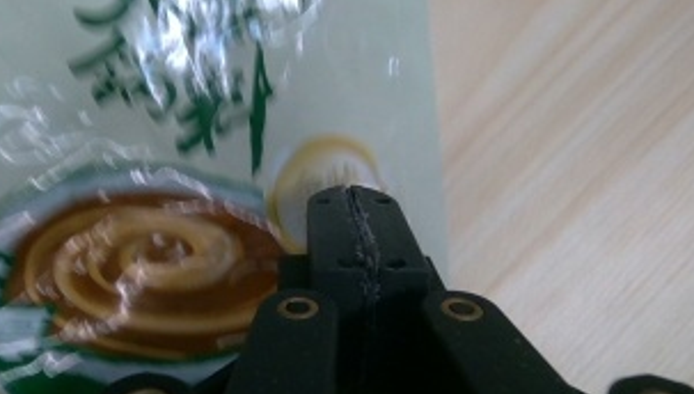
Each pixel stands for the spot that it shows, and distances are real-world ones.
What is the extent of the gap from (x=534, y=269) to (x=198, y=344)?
82 millimetres

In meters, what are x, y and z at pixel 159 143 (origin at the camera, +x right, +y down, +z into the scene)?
(-0.042, -0.012, 0.107)

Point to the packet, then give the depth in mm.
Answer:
(163,207), 101 mm

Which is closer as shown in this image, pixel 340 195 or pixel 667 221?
pixel 340 195

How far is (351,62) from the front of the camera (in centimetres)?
12.5

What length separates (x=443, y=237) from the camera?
0.123m

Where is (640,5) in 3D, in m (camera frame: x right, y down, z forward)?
(0.083, -0.054, 0.148)

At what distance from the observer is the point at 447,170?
128 millimetres

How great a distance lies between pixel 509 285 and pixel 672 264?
4.4cm

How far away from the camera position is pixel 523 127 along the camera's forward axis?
0.134 metres

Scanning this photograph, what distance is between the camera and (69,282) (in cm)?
9.4

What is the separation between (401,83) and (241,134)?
4.3 cm

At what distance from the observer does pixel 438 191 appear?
0.125m

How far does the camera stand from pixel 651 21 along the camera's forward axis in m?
0.147

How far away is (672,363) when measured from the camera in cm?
12.6

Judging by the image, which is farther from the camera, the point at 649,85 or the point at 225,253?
the point at 649,85

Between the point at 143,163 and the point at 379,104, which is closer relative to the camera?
the point at 143,163

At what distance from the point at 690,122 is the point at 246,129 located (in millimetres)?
119
